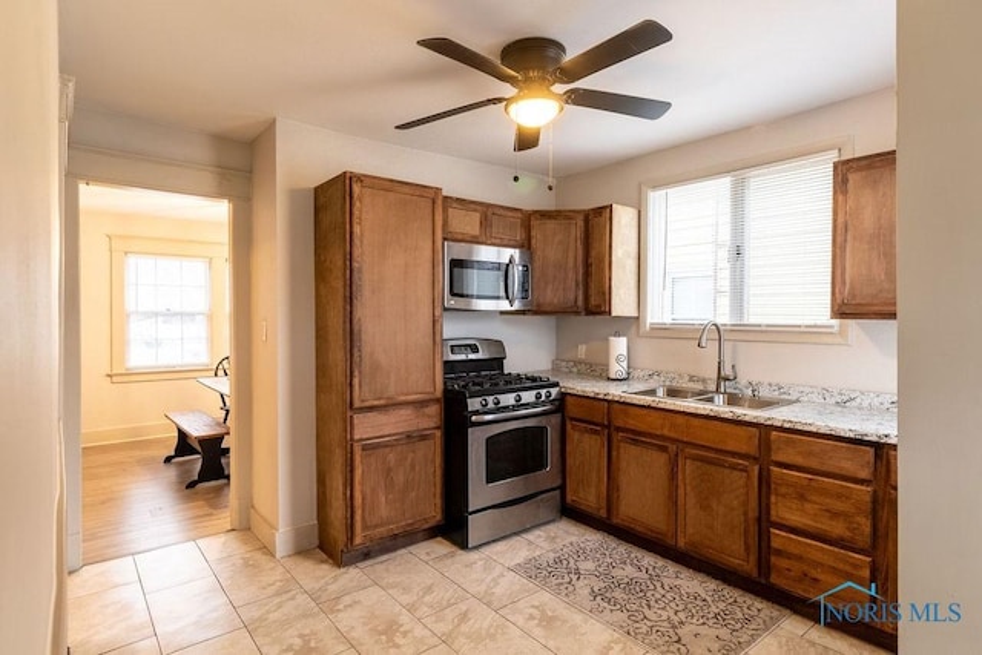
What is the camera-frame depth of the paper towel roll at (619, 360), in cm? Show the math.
Opposite edges: (618, 335), (618, 380)
Physical span parallel to the image plane ≈ 34.1 cm
Span in pixels = 380 - 335 = 45 px
Focal length ≈ 520 px
Distance from the camera = focal length × physical span / span in pixels = 520 × 34.1 / 45 = 394.0 cm
